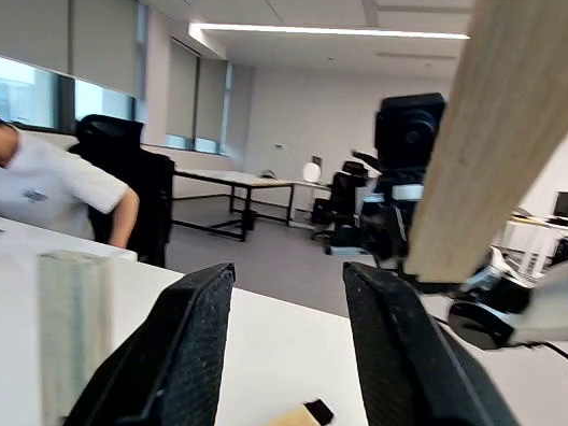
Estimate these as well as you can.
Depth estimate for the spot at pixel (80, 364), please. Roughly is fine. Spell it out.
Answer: Seven inches
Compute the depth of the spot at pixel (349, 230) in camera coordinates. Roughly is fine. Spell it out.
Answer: Nine inches
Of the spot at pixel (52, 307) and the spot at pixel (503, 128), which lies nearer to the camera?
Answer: The spot at pixel (503, 128)
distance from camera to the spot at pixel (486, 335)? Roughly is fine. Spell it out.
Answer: Thirteen inches
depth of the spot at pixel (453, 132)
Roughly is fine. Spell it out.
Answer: Four inches
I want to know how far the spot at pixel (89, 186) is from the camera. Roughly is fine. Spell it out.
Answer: Forty-one inches
